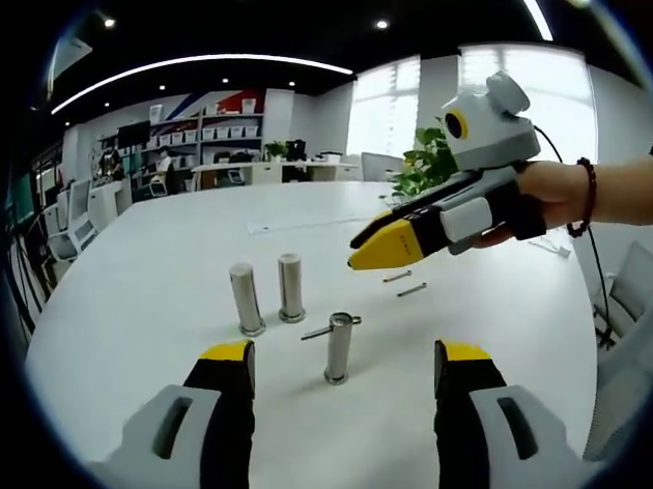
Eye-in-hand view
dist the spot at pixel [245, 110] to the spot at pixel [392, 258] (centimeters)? They're about 579.0 cm apart.
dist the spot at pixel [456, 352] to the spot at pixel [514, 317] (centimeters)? They're about 21.7 cm apart.
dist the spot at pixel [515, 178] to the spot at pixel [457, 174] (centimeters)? They're about 7.4 cm apart.
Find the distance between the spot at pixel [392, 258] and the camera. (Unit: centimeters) Around 14.0 cm.
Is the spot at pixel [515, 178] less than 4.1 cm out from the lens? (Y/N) N
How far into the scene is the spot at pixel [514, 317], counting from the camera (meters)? Roughly 0.194 m from the viewpoint.
